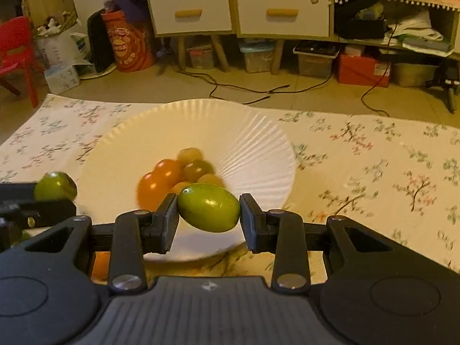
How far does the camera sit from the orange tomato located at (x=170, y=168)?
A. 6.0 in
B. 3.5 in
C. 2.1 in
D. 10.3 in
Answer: D
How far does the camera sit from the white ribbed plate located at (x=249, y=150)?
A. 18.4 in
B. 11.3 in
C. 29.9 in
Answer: B
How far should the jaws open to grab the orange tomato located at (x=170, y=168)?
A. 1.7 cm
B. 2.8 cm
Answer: B
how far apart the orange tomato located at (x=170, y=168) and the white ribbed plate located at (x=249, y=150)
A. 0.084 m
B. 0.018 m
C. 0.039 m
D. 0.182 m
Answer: A
